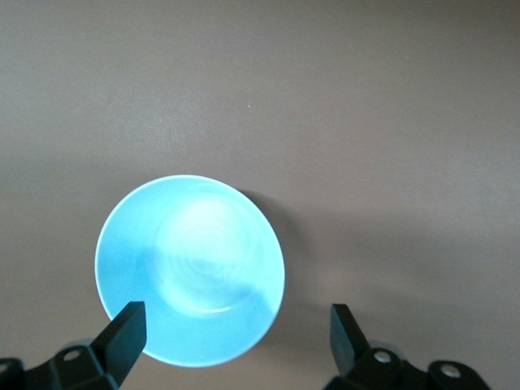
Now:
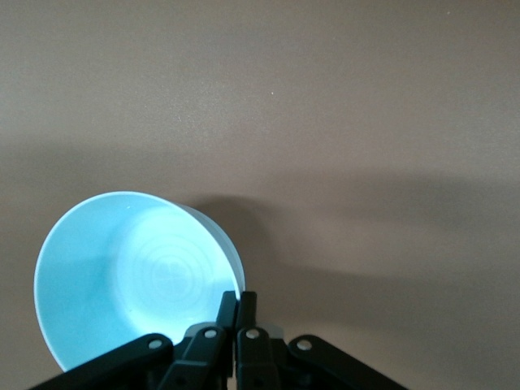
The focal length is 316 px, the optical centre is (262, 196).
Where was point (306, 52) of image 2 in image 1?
[282, 73]
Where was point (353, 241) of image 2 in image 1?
[309, 250]
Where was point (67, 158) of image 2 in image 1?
[44, 144]
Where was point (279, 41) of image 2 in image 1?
[259, 60]
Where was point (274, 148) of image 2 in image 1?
[244, 155]
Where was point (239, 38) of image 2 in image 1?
[223, 53]
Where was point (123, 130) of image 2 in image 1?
[103, 123]
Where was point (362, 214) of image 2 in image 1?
[319, 225]
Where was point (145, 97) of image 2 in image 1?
[130, 95]
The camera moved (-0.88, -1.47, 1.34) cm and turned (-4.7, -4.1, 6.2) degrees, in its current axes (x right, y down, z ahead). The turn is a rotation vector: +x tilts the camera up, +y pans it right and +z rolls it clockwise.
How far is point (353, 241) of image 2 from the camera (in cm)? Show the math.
Same point in image 1: (309, 250)
Lens distortion: small
Without the rotation = (309, 250) rotated by (4.7, 4.1, -6.2) degrees = (336, 218)
Parallax in y = 218 - 241 = -23 px
Pixels from centre = 218 - 196 = 22 px
Depth = (focal length · move down - pixels from centre · move ahead) / parallax = (316 · (-1.47) - 22 · 1.34) / (-23) = (-464.52 - 29.48) / (-23) = -494 / (-23) = 21.5 cm
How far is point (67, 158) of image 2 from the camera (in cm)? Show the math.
Same point in image 1: (44, 144)
Lens distortion: small
Without the rotation = (44, 144) rotated by (4.7, 4.1, -6.2) degrees = (68, 142)
Parallax in y = 142 - 158 = -16 px
Pixels from centre = 142 - 196 = -54 px
Depth = (focal length · move down - pixels from centre · move ahead) / parallax = (316 · (-1.47) - (-54) · 1.34) / (-16) = (-464.52 - (-72.36)) / (-16) = -392.16 / (-16) = 24.5 cm
